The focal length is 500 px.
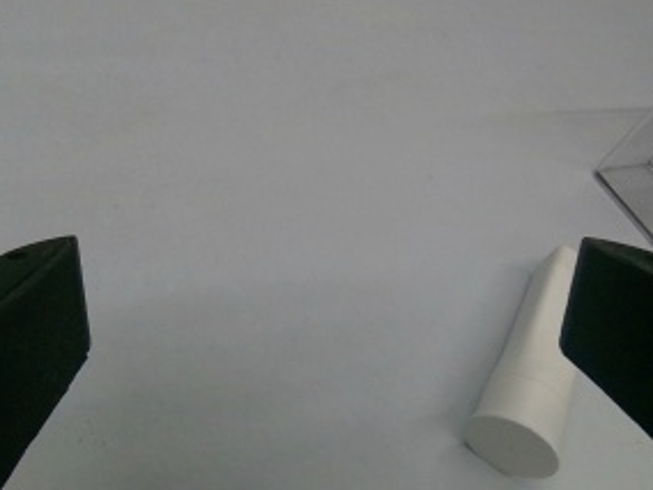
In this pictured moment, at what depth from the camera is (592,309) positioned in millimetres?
92

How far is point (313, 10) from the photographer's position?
1.016 feet

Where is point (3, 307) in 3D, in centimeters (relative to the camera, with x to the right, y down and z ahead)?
(-4.3, 0.8, 6.3)

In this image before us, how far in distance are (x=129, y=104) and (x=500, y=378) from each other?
187 millimetres

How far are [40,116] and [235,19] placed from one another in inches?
5.05

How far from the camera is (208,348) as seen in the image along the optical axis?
16.1cm

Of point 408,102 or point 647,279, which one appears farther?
point 408,102

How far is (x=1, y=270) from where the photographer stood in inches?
2.84

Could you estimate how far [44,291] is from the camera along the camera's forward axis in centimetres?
7.3

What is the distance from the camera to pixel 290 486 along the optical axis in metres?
0.14

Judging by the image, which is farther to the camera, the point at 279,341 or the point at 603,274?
the point at 279,341

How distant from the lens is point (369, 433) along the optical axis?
0.518 feet

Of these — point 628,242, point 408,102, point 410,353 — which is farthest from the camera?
point 408,102

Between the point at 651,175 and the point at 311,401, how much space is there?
0.24 metres

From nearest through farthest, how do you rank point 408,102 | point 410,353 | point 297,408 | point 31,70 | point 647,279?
point 647,279 < point 297,408 < point 410,353 < point 31,70 < point 408,102

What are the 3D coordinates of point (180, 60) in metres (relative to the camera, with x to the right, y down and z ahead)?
(-0.074, -0.093, 0.247)

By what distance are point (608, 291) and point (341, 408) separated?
95 mm

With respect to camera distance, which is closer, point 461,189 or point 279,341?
point 279,341

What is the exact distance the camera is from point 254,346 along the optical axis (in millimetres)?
165

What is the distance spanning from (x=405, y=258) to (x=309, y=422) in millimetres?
81

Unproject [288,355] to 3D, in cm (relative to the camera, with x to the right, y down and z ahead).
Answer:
(-1.3, 3.7, 16.7)

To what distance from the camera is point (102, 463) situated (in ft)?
0.43

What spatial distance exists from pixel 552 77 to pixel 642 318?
0.961 ft
